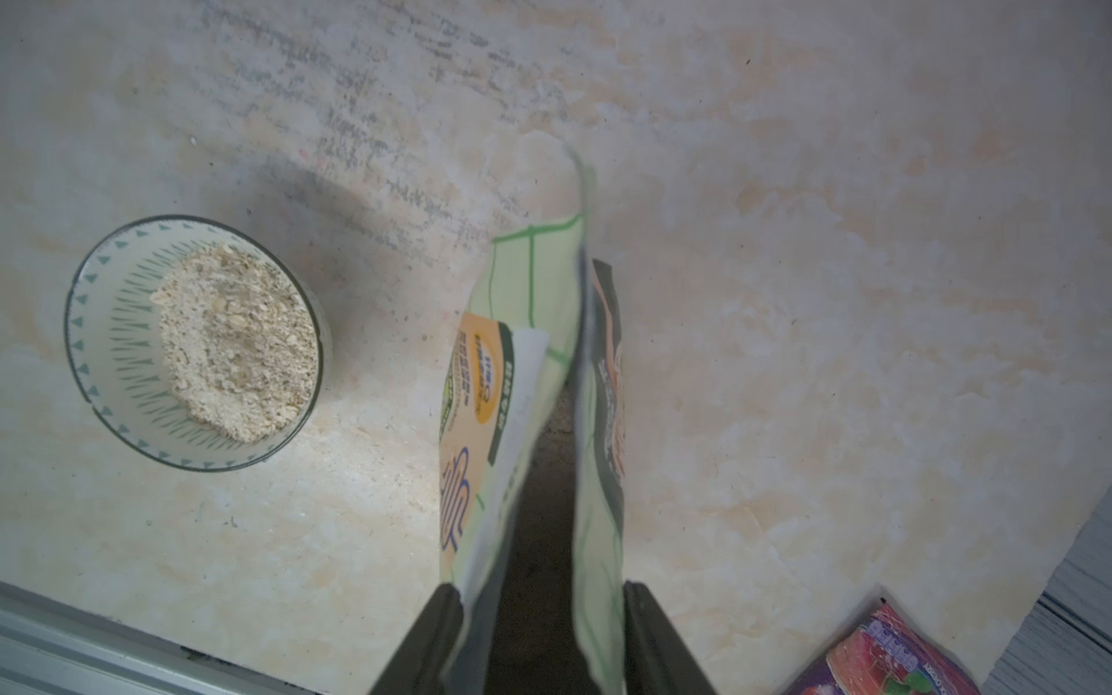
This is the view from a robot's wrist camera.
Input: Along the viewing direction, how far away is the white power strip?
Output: I'd need a view that shows the white power strip, and this one doesn't.
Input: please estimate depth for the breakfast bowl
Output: ~18.6 centimeters
